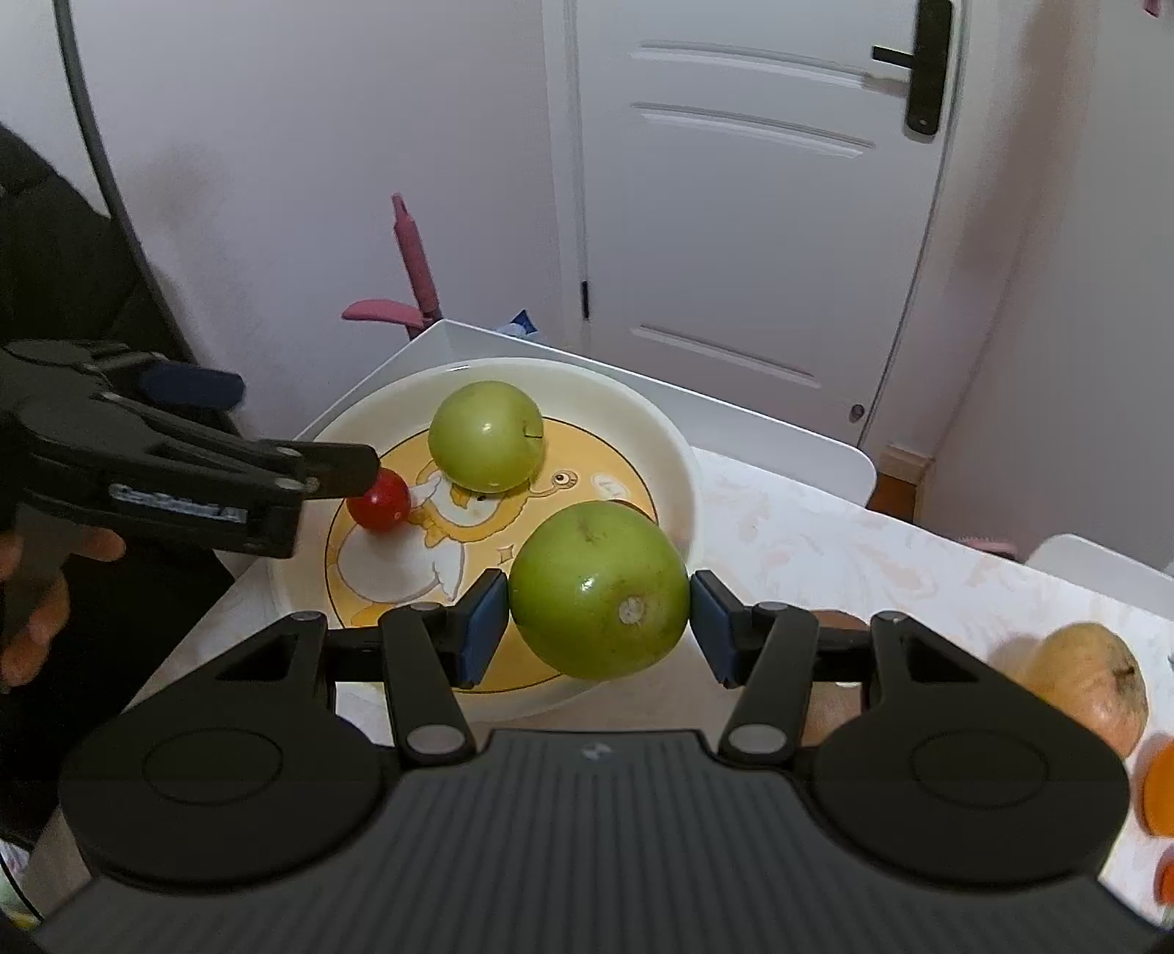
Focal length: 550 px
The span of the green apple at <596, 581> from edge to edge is 4 cm.
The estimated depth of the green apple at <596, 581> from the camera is 12 cm.
